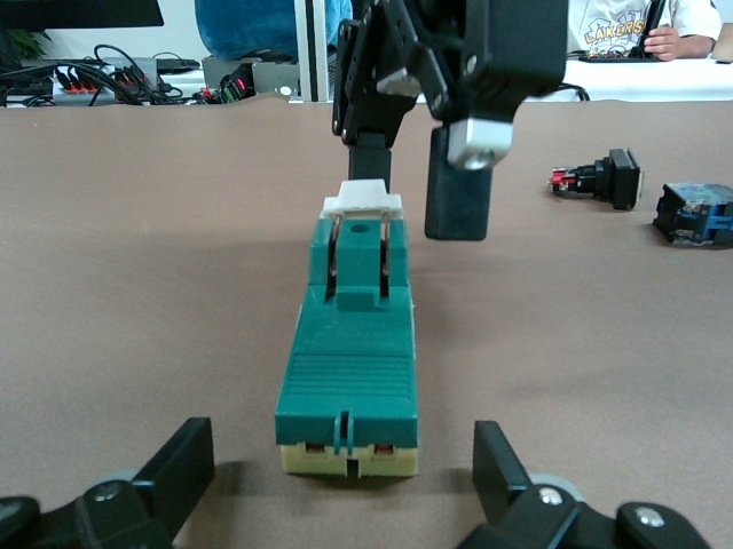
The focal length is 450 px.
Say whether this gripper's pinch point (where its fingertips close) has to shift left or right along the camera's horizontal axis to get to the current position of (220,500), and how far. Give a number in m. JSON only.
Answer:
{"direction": "left", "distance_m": 0.036}

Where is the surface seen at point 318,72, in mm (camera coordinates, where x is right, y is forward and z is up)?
(-74, 639, 299)

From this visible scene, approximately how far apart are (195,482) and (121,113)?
2.122 ft

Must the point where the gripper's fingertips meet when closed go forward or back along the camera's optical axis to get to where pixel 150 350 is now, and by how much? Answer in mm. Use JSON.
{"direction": "forward", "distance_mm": 34}

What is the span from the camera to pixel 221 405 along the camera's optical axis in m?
0.17

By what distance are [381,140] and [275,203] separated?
133 mm

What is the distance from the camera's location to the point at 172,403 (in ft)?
0.56

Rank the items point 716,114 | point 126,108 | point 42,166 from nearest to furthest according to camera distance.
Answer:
point 42,166 → point 716,114 → point 126,108

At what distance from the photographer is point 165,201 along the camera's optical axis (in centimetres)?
34.7

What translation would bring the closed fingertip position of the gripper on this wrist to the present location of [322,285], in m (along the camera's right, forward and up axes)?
(-0.010, 0.022, 0.060)

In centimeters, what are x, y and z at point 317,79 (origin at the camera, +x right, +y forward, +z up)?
(-7.6, 64.4, 29.2)

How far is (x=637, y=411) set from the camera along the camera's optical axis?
0.547ft

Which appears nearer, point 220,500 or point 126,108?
point 220,500

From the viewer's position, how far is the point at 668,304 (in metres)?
0.23

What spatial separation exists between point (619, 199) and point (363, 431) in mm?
290

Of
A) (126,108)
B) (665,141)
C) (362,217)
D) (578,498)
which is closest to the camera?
(578,498)

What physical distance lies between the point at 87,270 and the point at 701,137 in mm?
623

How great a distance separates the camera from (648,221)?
0.31 m

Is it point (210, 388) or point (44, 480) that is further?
point (210, 388)

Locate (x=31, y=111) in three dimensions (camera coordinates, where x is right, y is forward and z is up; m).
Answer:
(-0.496, 0.645, 0.246)

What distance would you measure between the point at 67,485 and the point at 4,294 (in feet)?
0.49

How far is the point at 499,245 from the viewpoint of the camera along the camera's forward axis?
283 millimetres

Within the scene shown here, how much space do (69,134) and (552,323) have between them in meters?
0.59

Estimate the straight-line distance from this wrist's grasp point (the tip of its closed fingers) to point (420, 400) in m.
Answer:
0.04

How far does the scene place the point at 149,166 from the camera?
42.3cm

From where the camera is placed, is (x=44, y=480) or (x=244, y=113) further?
(x=244, y=113)

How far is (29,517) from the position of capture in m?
0.10
